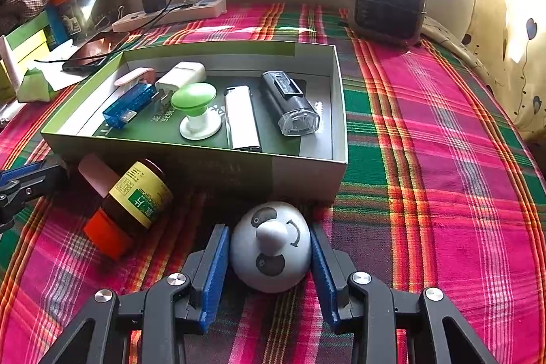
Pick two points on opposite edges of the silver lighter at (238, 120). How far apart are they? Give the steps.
True span ≈ 2.2 cm
Endpoints: (226, 123), (255, 117)
Span in the image = sqrt((255 - 226)^2 + (123 - 117)^2) = 30 px
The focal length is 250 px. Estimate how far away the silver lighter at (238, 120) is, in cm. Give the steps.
Depth = focal length * true span / span in the image = 250 * 2.2 / 30 = 18.3 cm
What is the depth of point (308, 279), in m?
0.118
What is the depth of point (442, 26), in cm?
38.6
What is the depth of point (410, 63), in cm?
27.4
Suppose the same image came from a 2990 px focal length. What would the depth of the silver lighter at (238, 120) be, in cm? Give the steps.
Depth = focal length * true span / span in the image = 2990 * 2.2 / 30 = 219.3 cm
